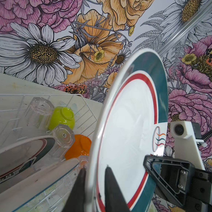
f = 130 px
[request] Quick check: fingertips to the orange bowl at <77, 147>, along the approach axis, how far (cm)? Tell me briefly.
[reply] I'd say 24.2 centimetres.
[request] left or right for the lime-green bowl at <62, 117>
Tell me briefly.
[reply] Easy: left.
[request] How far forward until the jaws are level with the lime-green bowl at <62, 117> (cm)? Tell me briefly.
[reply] Close to 30.5 centimetres.
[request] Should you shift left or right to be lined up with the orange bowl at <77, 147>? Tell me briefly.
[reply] Left, judging by the image.
